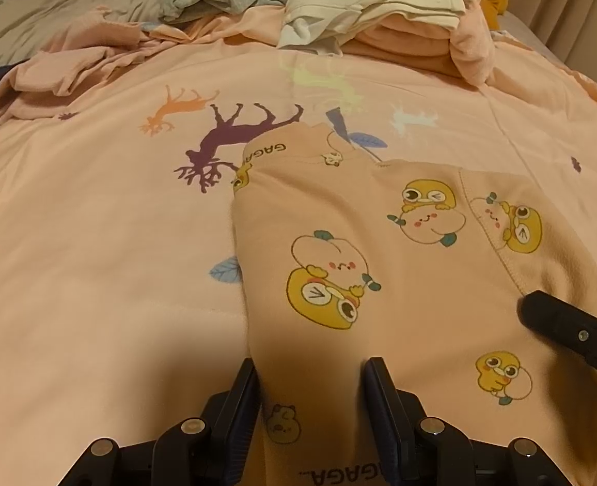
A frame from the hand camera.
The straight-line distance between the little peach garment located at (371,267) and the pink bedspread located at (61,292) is 0.171 meters.
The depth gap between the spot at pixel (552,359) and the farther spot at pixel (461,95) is 0.234 meters.
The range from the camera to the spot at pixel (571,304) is 0.114 meters.
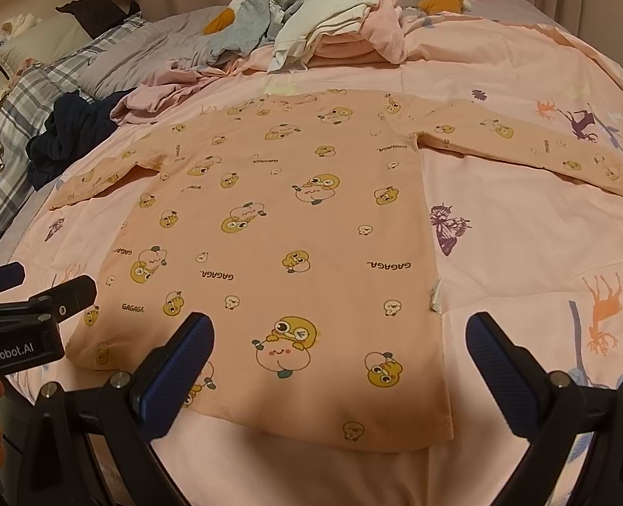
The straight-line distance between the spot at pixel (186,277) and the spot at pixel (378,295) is 0.174 meters.
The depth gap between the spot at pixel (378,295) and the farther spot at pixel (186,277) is 0.044 meters.
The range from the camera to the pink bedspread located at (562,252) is 0.205 meters.
